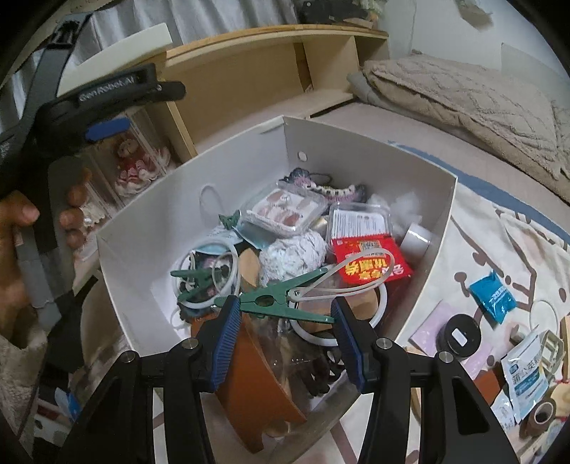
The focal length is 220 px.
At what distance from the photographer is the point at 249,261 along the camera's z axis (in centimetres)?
21.7

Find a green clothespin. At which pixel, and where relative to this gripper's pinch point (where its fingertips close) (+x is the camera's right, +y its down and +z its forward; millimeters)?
(278,302), offset (-6, -6, -7)

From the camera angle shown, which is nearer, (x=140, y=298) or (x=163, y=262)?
(x=140, y=298)

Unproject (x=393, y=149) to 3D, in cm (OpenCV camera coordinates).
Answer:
(12.3, -11.3, 21.6)

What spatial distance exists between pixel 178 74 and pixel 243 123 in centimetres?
27.9

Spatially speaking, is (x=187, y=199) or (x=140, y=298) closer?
(x=140, y=298)

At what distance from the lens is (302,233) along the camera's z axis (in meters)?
0.200

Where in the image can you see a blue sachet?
(493, 296)

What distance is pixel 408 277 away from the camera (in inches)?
6.63

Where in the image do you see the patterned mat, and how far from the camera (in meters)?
[473,221], 0.243 meters

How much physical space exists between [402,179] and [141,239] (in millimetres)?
323

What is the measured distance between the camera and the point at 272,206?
0.233m

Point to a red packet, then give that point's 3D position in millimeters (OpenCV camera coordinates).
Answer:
(370,264), at (72, 15, 180)

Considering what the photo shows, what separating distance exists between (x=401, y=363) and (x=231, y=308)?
8.0 cm

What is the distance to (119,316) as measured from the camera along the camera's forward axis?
11.6 cm

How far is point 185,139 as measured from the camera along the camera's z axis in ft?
1.254

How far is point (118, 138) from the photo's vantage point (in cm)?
36.6

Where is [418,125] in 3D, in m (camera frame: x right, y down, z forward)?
(0.393, -0.362, 0.497)

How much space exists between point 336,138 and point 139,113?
0.416 meters

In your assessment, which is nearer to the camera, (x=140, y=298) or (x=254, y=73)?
(x=140, y=298)

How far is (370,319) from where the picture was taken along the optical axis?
14.8 centimetres
